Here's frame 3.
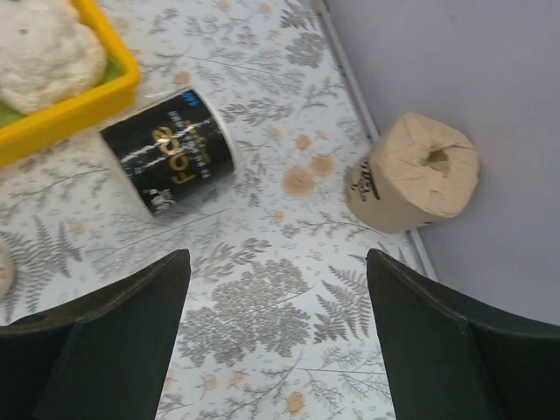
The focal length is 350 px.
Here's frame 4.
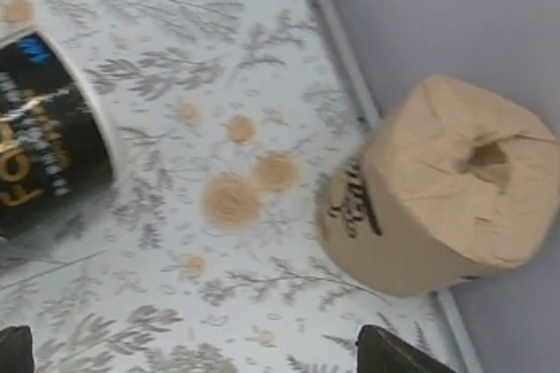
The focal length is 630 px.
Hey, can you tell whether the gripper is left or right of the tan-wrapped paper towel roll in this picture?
left
